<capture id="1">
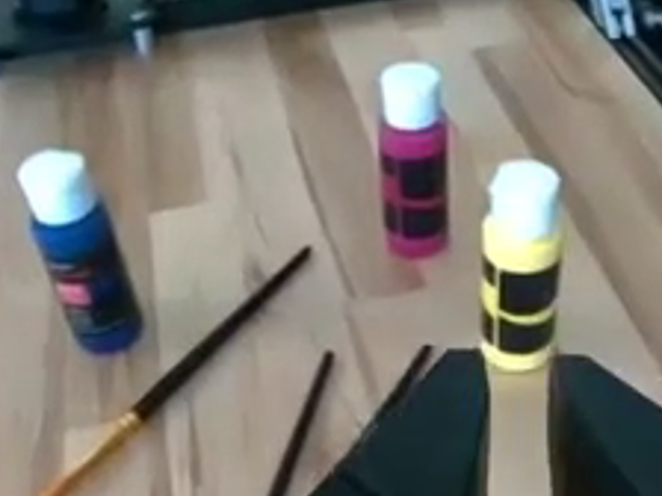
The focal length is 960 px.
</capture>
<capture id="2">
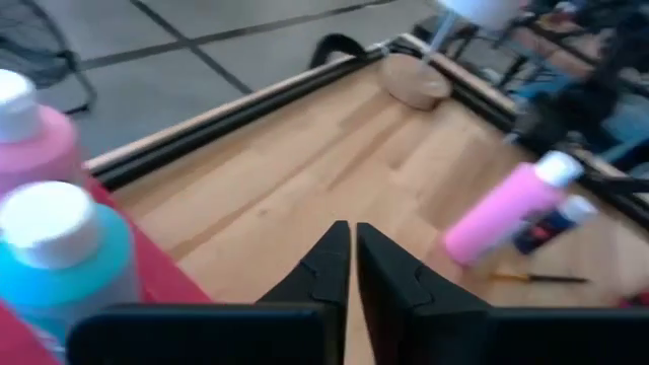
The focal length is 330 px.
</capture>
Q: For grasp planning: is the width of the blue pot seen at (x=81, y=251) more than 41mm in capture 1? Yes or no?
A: No.
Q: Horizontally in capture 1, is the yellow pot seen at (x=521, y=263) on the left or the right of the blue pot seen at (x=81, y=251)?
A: Right.
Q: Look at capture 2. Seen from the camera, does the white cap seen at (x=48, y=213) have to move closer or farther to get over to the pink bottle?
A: Farther.
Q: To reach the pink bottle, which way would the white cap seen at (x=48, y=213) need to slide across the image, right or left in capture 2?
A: Right.
